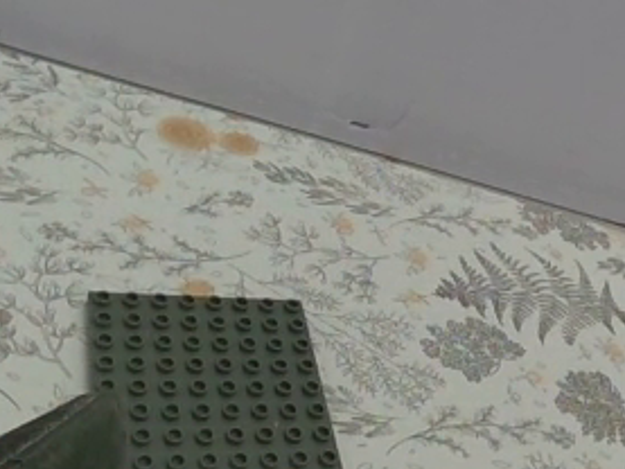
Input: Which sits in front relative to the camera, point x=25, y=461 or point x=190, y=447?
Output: point x=25, y=461
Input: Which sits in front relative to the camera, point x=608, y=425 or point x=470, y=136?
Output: point x=608, y=425
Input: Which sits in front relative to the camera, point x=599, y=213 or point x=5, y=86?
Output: point x=5, y=86
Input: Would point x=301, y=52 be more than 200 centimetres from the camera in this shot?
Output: nope
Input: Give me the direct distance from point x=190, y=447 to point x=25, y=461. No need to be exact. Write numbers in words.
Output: thirty-five centimetres
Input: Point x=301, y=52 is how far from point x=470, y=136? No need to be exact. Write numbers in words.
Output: fifteen centimetres
